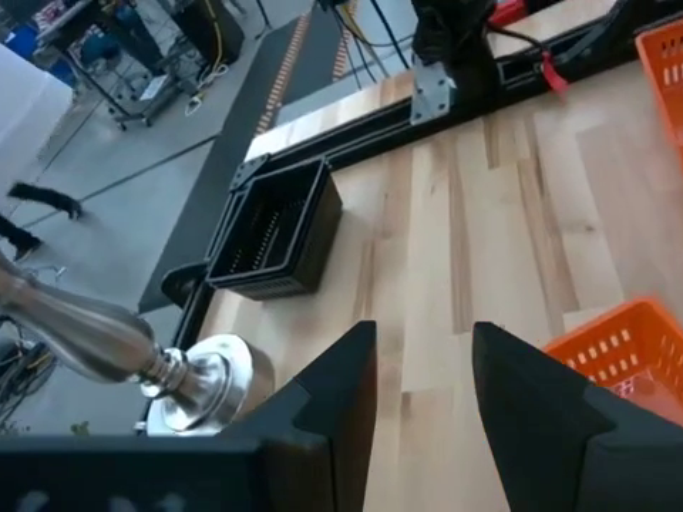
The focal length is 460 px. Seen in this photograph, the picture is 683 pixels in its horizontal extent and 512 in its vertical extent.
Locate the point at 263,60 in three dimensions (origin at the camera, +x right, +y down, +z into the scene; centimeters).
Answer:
(-62.6, -160.4, 385.2)

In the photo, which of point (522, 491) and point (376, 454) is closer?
point (522, 491)

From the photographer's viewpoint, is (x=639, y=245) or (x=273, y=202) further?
(x=273, y=202)

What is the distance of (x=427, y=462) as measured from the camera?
1.069ft

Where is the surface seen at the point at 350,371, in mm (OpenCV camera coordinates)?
(2, 19, 77)

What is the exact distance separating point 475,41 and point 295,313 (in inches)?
13.75

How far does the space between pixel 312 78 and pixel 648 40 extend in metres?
2.952

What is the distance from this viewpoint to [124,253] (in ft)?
9.749

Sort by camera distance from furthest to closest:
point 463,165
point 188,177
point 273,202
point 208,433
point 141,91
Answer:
point 141,91 → point 188,177 → point 273,202 → point 463,165 → point 208,433

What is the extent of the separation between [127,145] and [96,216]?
3.252ft

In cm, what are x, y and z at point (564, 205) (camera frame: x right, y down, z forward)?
(19.7, -4.5, 39.0)

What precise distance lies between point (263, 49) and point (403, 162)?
3.928m

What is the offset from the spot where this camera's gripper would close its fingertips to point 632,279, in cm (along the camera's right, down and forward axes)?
(19.3, -0.3, 21.0)

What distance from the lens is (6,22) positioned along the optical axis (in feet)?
13.225

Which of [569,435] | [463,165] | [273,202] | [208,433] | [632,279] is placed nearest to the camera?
[569,435]

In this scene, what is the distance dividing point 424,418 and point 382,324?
0.103m

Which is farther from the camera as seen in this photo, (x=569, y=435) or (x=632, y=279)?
(x=632, y=279)

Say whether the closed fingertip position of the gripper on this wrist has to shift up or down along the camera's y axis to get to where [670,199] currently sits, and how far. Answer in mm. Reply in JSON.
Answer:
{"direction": "up", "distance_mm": 64}

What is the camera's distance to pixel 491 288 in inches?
15.02

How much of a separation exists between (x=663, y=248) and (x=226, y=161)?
2915 mm

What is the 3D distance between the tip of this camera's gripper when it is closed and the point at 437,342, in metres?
0.285

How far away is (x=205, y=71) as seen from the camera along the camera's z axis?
4523 millimetres

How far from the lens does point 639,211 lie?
0.347m

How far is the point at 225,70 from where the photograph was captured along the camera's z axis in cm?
424.3

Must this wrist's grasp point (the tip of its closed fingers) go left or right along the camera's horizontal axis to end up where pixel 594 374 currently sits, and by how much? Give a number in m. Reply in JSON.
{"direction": "right", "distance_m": 0.137}

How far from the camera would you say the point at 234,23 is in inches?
177.78

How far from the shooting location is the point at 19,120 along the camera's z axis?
246 millimetres
